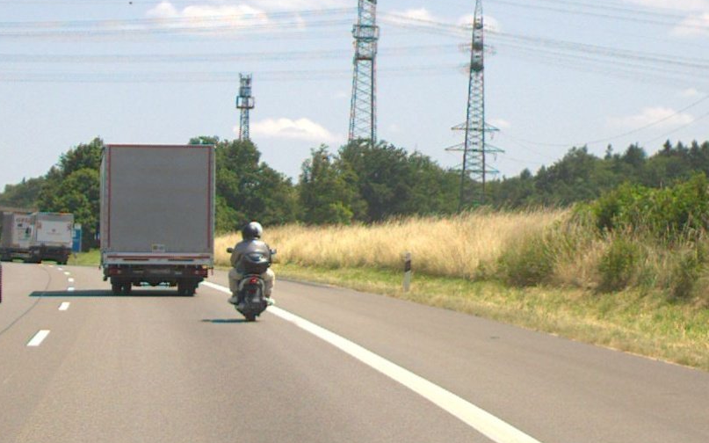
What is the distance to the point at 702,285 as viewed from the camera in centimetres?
5407

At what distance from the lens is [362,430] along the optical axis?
22.2 metres

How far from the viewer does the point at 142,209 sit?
68127mm

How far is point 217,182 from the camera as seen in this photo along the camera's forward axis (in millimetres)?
68596

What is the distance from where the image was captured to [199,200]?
225ft

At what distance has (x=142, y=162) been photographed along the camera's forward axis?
223ft

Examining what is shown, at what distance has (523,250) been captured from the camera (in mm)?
77772

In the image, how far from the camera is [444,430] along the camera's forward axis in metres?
22.2

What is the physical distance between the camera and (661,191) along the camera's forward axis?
6820cm
